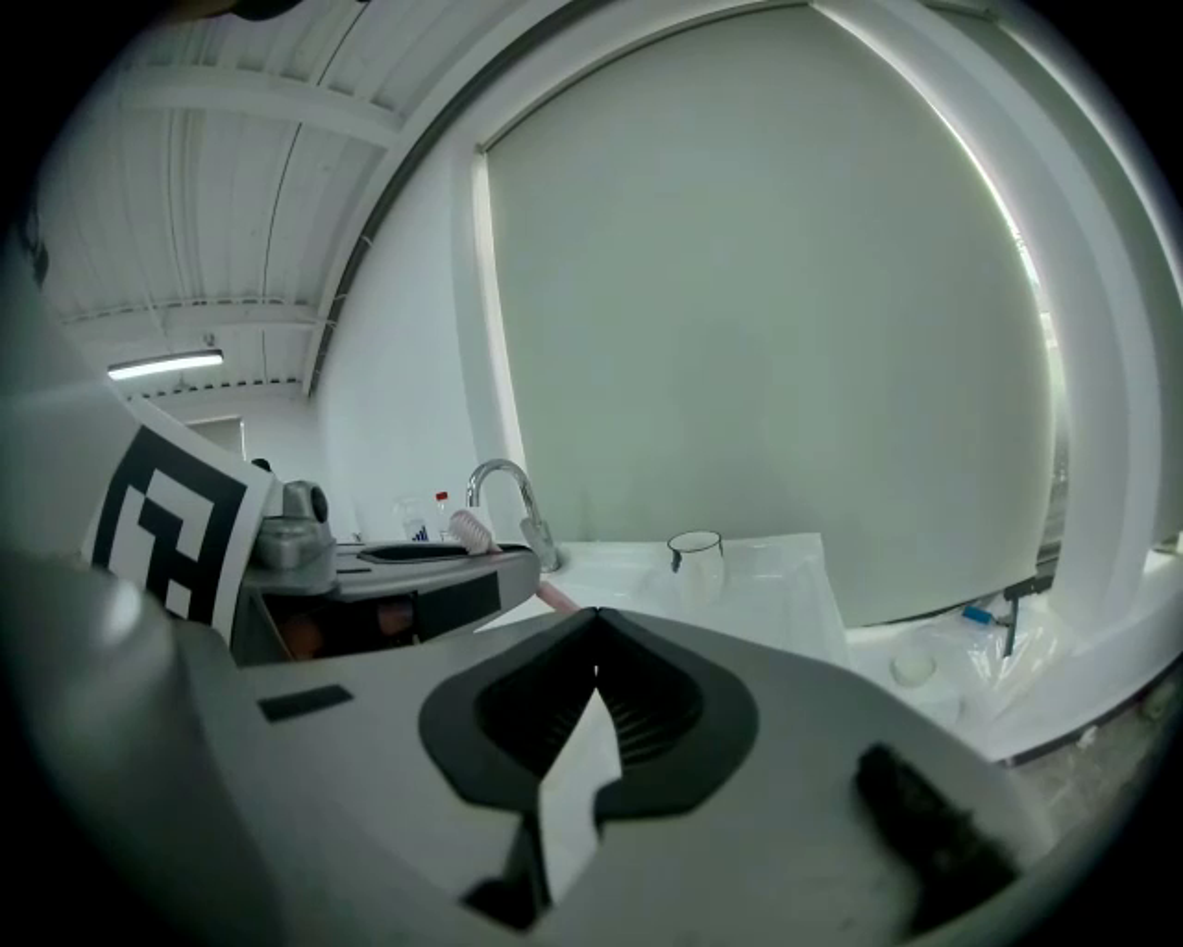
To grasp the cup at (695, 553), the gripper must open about 7.0 centimeters.
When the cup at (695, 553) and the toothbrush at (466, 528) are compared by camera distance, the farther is the cup.
